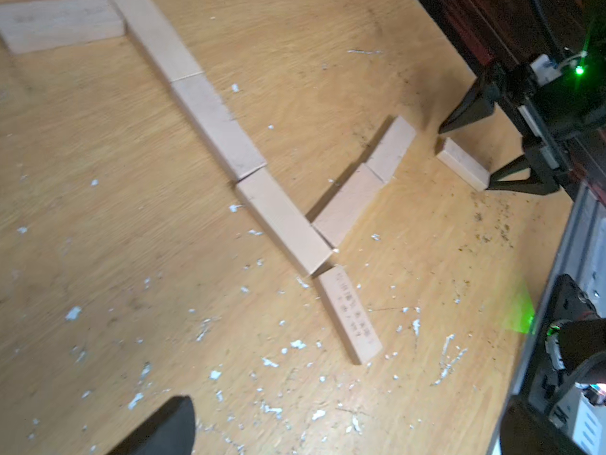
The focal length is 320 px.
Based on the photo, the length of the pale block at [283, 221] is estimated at 90 millimetres.
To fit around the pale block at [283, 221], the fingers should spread 31 millimetres.
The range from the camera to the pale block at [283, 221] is 263 millimetres.
